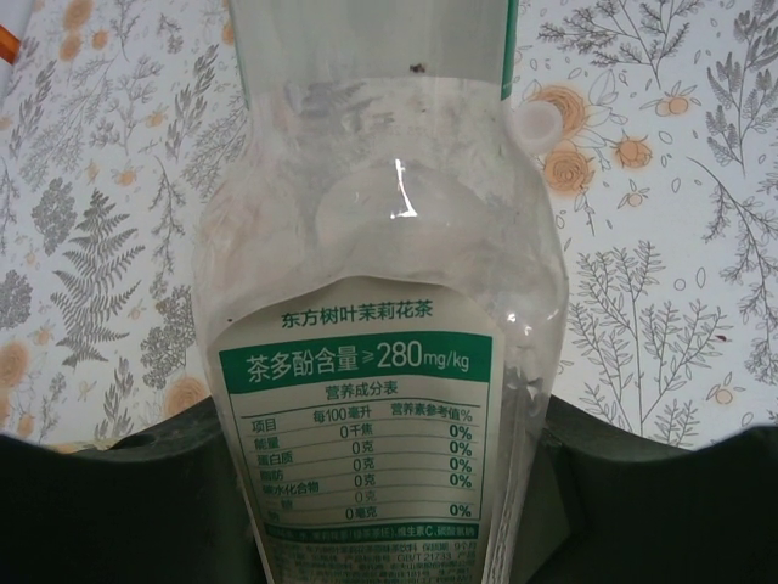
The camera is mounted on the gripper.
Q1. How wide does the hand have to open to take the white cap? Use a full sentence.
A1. The breadth of the white cap is about 3.0 cm.

